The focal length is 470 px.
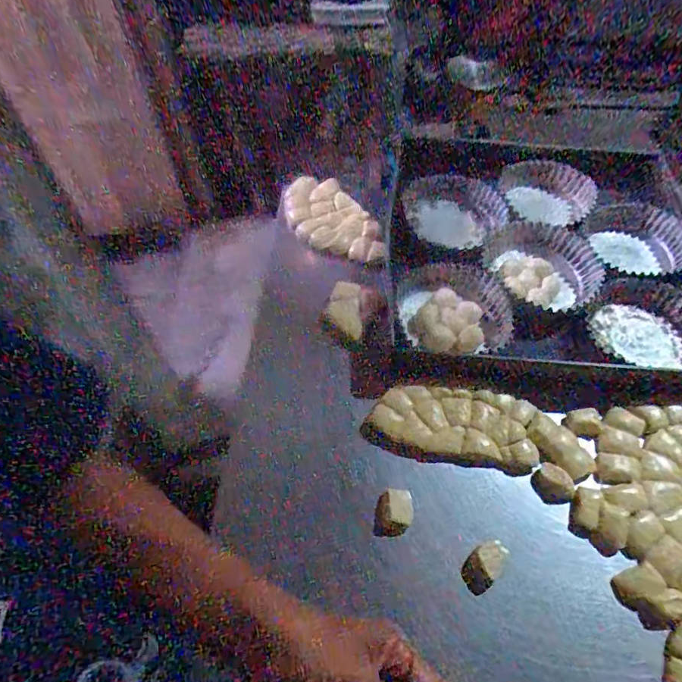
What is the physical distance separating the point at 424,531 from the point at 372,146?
22.63 inches

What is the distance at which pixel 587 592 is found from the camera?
485mm

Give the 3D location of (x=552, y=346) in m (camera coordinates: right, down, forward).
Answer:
(0.287, 0.008, 0.629)

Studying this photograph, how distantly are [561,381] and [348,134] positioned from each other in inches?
18.20

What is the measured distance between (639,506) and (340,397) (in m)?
0.366

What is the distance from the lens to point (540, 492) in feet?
1.782

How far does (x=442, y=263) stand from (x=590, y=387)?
0.270 m

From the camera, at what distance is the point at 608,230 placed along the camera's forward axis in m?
0.767

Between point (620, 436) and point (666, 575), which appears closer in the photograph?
point (666, 575)

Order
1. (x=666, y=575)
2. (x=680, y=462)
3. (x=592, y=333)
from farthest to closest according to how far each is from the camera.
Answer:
(x=592, y=333)
(x=680, y=462)
(x=666, y=575)

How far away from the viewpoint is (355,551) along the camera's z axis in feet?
1.608

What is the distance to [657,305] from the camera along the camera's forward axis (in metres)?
0.675

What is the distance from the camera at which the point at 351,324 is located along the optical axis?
673 mm

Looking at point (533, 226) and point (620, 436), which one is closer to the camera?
point (620, 436)

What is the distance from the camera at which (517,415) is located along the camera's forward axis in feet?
1.912

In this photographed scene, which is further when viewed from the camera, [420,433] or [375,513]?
[420,433]

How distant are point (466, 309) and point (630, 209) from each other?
0.373 metres

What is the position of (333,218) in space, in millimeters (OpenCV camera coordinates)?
(-11, -202, 795)

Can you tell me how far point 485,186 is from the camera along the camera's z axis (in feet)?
2.730

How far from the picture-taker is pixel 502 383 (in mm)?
614

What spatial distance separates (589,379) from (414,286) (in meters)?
0.271

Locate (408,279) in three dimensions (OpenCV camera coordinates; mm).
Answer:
(103, -93, 717)

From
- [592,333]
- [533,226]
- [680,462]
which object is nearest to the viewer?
[680,462]
